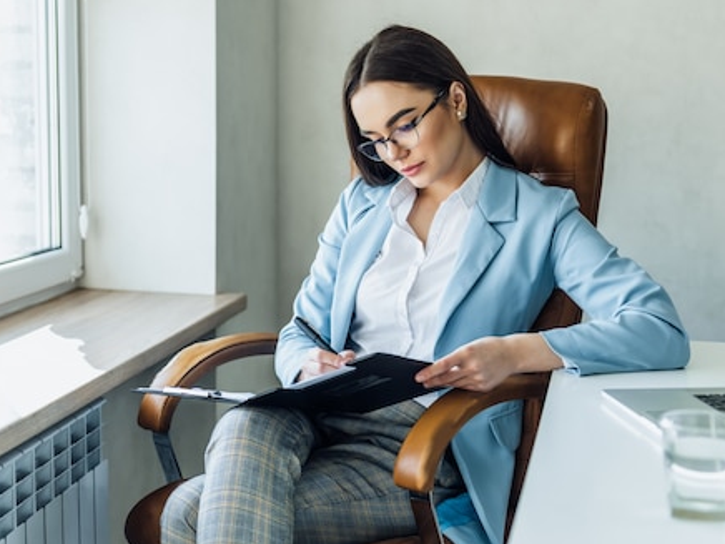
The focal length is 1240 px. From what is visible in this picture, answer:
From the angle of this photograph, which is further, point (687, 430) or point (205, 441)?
point (205, 441)

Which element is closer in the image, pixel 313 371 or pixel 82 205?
pixel 313 371

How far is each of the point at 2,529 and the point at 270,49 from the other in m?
1.68

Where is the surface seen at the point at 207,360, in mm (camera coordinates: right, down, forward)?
(-271, 154, 2157)

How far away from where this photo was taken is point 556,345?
1.83m

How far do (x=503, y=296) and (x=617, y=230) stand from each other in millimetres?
1174

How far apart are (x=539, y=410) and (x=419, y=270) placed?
0.32 meters

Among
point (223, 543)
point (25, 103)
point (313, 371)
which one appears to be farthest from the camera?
point (25, 103)

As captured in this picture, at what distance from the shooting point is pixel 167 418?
209 cm

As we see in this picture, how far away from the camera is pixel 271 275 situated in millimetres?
3319

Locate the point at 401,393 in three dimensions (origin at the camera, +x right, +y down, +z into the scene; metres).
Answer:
(0.06, 0.18, 1.87)

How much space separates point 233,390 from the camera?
3139mm

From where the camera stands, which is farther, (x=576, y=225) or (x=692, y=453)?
(x=576, y=225)

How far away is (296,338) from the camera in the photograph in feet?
7.02

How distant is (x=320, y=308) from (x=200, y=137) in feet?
2.25

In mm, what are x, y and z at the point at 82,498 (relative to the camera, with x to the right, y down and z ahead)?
(-488, 394, 2147)

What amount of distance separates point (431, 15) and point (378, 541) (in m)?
1.70

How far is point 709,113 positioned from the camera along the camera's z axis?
3.08m

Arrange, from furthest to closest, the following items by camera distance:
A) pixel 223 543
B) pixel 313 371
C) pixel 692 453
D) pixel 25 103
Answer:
pixel 25 103 > pixel 313 371 > pixel 223 543 > pixel 692 453

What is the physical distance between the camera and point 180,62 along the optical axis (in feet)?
9.05

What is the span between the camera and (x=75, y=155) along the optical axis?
2790mm

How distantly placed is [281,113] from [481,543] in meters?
1.65

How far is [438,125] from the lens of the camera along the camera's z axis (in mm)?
2124
